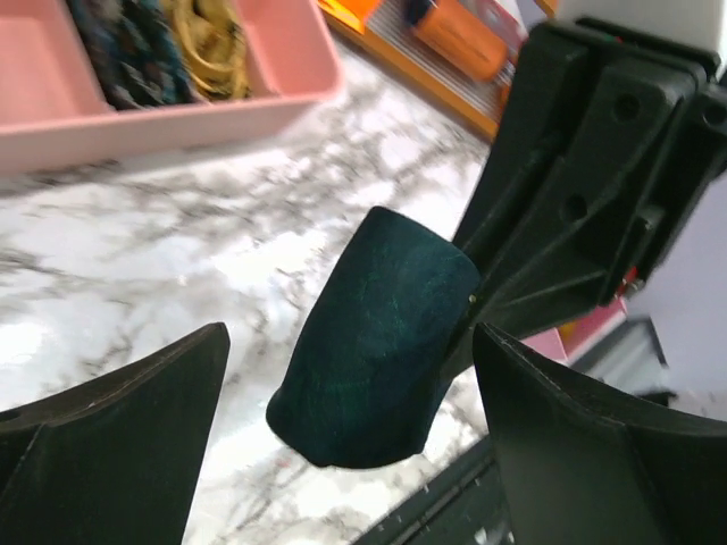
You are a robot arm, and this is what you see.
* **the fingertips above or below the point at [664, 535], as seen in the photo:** above
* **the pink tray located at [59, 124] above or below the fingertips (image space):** above
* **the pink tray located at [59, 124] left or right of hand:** left
